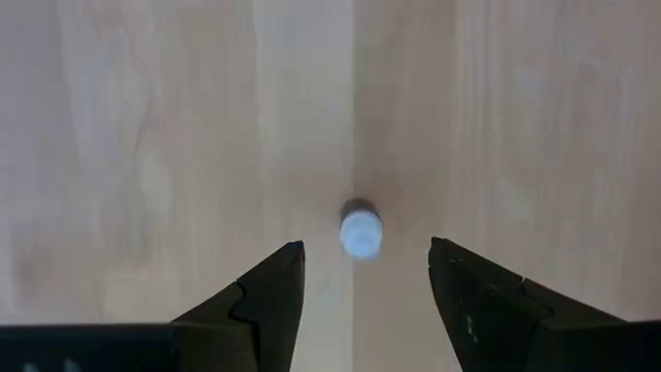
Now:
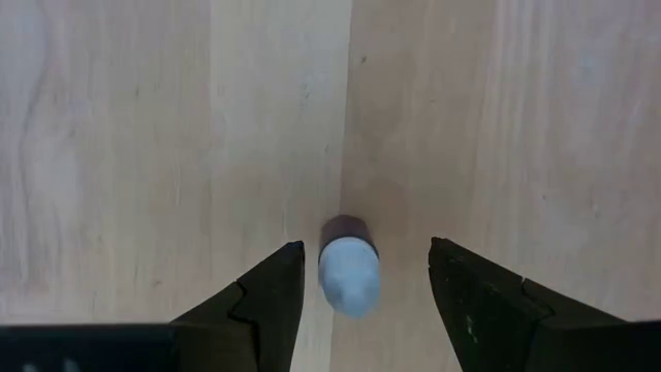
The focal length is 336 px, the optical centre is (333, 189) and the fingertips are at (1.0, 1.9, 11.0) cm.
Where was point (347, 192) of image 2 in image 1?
[357, 181]
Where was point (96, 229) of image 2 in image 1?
[181, 220]
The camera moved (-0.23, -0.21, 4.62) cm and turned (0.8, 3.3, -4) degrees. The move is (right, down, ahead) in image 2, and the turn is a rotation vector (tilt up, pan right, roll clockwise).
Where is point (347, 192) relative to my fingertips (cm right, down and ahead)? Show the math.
Same point in image 1: (357, 181)
Lens distortion: small
With the camera's turn undone = (357, 181) rotated by (-0.8, -3.3, 4) degrees = (338, 187)
Shift in x = 338 − 347 = -9 px, too small to triangulate
Depth by eye ≈ 11.7 cm
Right of the camera = (x − centre x) × depth ÷ focal length = (347 − 333) × 11.7 ÷ 336 = 0.5 cm
Down from the camera = (y − centre y) × depth ÷ focal length = (192 − 189) × 11.7 ÷ 336 = 0.1 cm
Offset = (right, down, depth) − fingertips = (0.5, 0.1, 11.7) − (1.0, 1.9, 11.0) = (-0.5, -1.8, 0.7) cm
If I closed now, would that point be between the fingertips? maybe
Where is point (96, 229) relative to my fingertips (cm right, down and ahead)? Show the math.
Same point in image 1: (181, 220)
Lens distortion: small
With the camera's turn undone = (181, 220) rotated by (-0.8, -3.3, 4) degrees = (155, 214)
Shift in x = 155 − 96 = 59 px
Pixels from centre = 155 − 333 = -178 px
Depth = (focal length × move right − pixels from centre × move ahead) ÷ shift = (336 × (-0.23) − (-178) × 4.62) ÷ 59 = (-77.28 − (-822.36)) ÷ 59 = 745.08 ÷ 59 = 12.6 cm
Right of the camera = (x − centre x) × depth ÷ focal length = (96 − 333) × 12.6 ÷ 336 = -8.9 cm
Down from the camera = (y − centre y) × depth ÷ focal length = (229 − 189) × 12.6 ÷ 336 = 1.5 cm
Offset = (right, down, depth) − fingertips = (-8.9, 1.5, 12.6) − (1.0, 1.9, 11.0) = (-9.9, -0.4, 1.6) cm
If I closed now, would that point be between the fingertips? no
